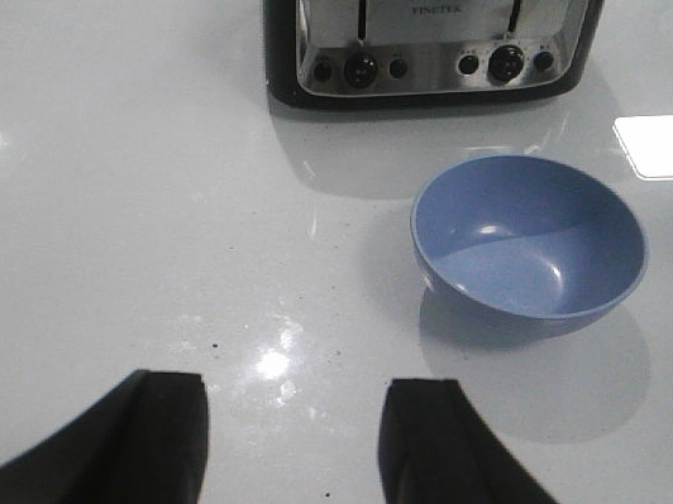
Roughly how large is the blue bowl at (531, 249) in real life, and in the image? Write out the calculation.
Actual size ~ 13.2 cm
Opposite edges: (414, 208), (637, 282)
Size in pixels = sqrt((637 - 414)**2 + (282 - 208)**2) = 235 px
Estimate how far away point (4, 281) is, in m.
0.435
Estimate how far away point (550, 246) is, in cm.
42.4
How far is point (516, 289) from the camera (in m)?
0.412
